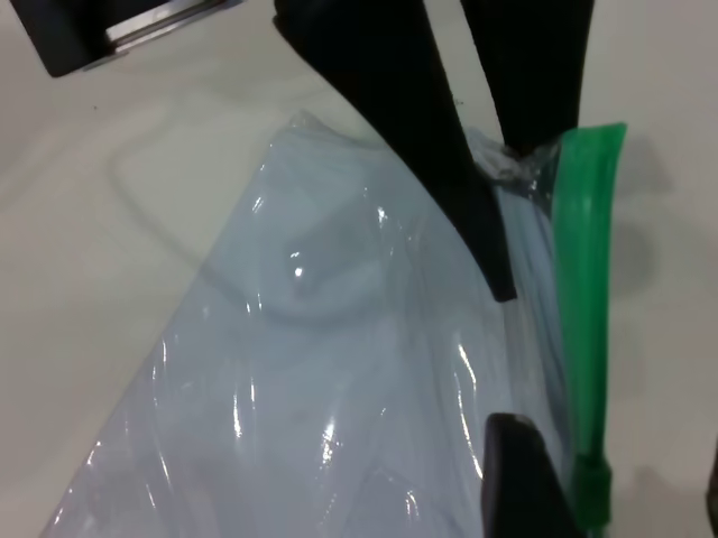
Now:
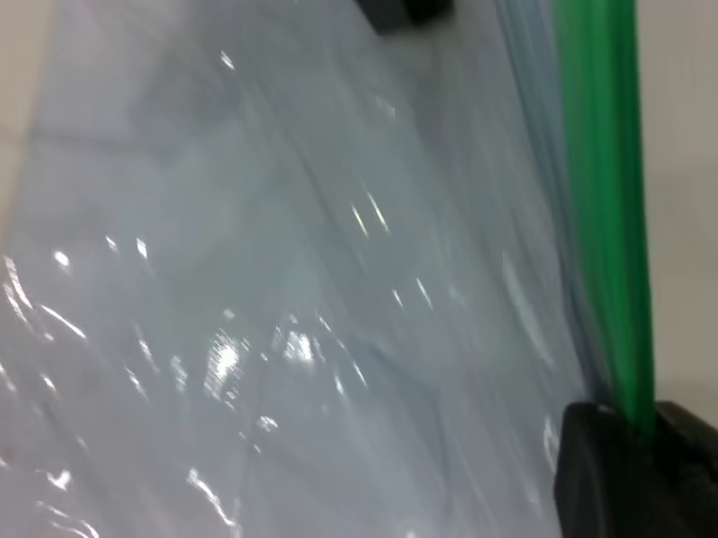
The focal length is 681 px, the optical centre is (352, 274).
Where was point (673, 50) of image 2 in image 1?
out of view
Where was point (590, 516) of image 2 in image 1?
on the gripper
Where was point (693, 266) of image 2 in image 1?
out of view
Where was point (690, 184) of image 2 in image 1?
out of view
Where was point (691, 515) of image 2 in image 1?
on the gripper
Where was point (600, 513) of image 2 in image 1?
on the gripper
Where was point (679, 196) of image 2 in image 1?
out of view
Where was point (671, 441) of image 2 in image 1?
on the gripper
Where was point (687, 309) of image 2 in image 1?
out of view
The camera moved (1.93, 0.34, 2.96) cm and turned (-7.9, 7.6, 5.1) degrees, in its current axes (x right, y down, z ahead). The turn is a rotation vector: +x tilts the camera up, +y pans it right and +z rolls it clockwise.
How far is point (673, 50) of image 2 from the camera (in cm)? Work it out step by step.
In image 1: out of view, so can't triangulate
Depth ≈ 23.0 cm
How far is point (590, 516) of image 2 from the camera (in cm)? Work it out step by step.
In image 1: it moves with the camera, so can't triangulate
Depth ≈ 9.7 cm
